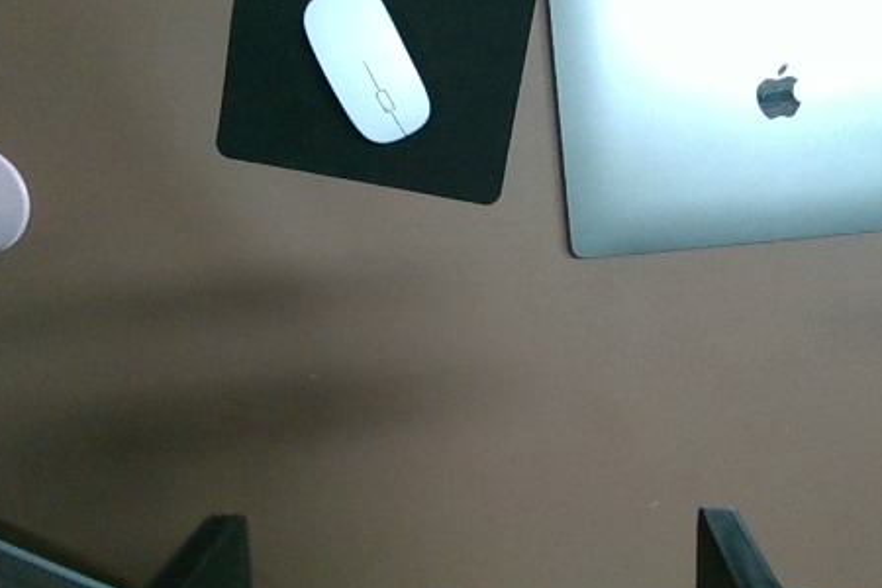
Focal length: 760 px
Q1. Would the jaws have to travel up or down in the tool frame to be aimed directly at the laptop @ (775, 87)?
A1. up

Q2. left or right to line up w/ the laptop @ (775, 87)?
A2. right

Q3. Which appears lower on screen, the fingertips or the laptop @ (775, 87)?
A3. the fingertips

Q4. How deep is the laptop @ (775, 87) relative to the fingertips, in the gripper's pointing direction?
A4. 14.9 in

